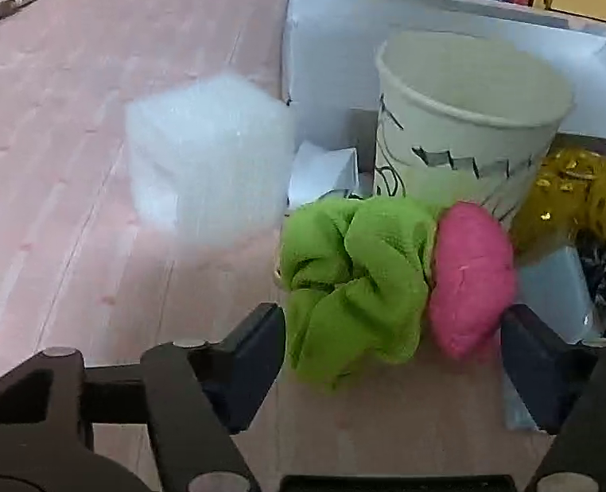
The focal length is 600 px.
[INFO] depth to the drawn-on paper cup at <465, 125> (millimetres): 179
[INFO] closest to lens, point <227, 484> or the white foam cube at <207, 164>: point <227, 484>
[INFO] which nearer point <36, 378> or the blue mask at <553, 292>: point <36, 378>
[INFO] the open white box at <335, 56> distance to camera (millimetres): 403
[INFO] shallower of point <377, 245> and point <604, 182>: point <377, 245>
